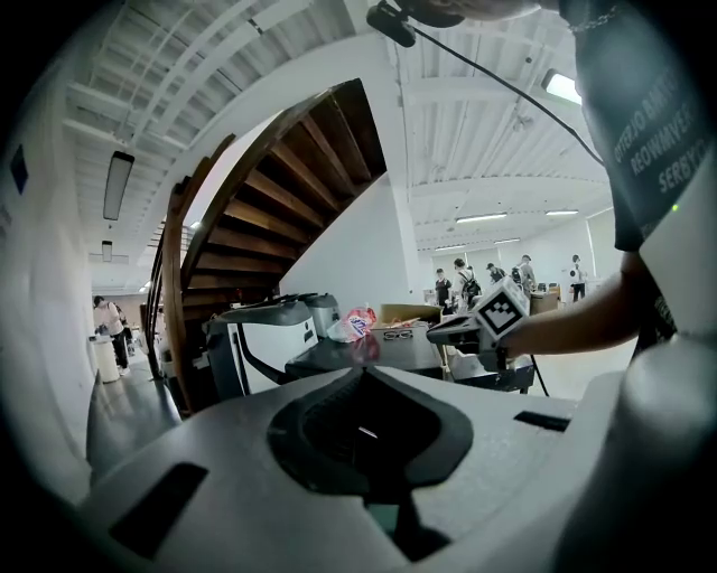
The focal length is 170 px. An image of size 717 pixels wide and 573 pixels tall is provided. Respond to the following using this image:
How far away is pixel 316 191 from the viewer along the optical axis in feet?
4.857

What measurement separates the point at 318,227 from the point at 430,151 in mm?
1657

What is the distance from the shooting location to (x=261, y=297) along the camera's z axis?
2.252m

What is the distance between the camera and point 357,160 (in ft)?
4.869

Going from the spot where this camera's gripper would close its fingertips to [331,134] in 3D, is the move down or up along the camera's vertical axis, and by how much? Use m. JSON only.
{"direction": "up", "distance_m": 1.306}

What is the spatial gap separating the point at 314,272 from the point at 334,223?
676mm

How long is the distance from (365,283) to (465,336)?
1741mm

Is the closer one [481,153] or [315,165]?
[315,165]

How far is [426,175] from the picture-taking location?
212.2 centimetres

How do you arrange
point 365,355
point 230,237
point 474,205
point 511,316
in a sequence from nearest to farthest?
point 511,316, point 365,355, point 230,237, point 474,205

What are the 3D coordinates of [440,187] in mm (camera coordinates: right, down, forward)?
(1276, -1540, 2286)

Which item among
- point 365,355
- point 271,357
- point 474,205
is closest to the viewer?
point 365,355

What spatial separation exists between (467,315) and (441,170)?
2.581 metres

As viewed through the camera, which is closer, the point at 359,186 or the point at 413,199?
the point at 359,186

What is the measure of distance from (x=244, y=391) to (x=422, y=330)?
1087mm

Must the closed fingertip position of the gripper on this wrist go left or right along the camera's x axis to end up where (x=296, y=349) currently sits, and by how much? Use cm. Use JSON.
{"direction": "left", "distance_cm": 36.9}

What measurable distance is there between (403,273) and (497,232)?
13.831ft

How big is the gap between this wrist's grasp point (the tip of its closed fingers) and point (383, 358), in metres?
0.545

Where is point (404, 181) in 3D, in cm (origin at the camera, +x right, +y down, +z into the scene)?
(56.9, -129.5, 188.1)

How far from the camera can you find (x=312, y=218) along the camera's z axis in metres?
1.781

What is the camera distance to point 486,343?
0.803 ft

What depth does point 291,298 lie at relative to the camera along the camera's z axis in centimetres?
107.6

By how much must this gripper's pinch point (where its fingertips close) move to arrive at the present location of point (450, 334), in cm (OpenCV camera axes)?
(16.6, 3.9, 18.3)

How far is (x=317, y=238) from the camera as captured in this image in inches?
82.25

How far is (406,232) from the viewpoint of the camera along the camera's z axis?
229.4cm

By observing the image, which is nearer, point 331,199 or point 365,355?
point 365,355

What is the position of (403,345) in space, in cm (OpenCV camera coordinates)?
(19.8, 26.6, 71.5)
